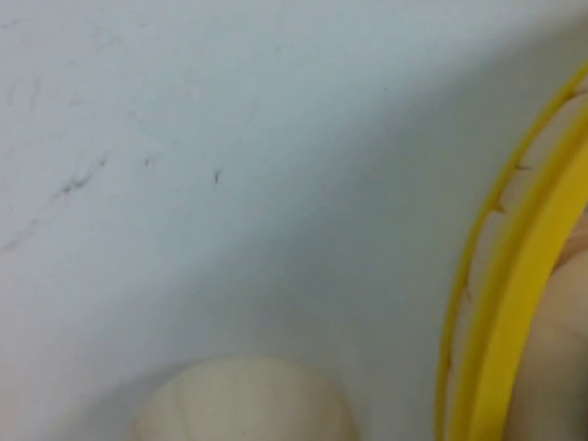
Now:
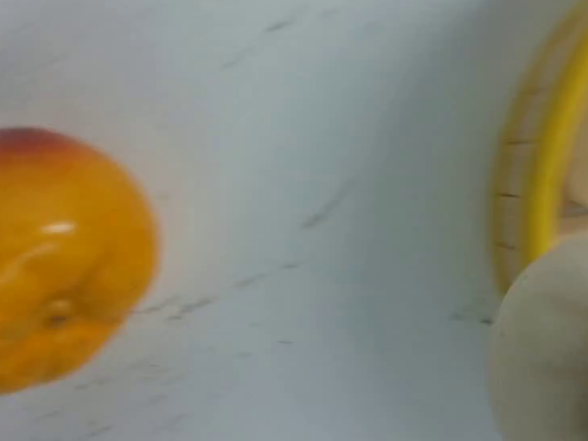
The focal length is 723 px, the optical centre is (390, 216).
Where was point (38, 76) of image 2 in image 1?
out of view
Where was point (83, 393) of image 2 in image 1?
out of view
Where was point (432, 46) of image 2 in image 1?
[338, 208]
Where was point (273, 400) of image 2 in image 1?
out of view
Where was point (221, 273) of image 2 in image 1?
out of view
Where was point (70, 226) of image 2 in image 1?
out of view
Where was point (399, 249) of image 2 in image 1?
out of view
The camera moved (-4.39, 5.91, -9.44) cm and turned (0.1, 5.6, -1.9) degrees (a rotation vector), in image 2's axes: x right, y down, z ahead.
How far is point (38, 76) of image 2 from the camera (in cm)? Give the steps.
Match in image 1: out of view, so can't triangulate
Depth ≈ 25.4 cm
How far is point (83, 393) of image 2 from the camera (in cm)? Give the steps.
Match in image 1: out of view, so can't triangulate
Depth ≈ 27.0 cm
